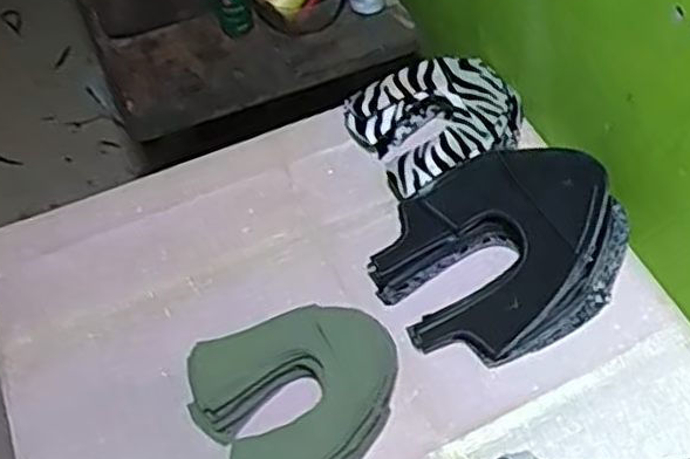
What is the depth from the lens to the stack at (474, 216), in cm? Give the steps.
Edges: (370, 258), (624, 258)
True size parallel to the image plane ≈ 25.0 cm
Apparent size = 624 - 370 = 254 px
Focal length ≈ 810 px
Depth = focal length × true size / apparent size = 810 × 25.0 / 254 = 79.7 cm
